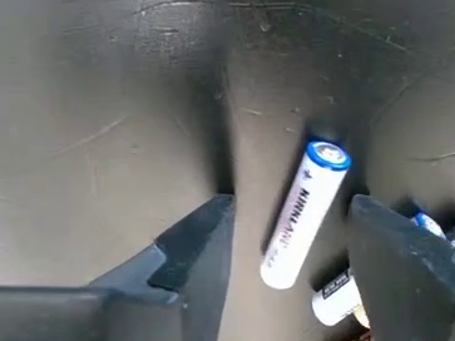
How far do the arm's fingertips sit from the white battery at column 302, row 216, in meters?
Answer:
0.008
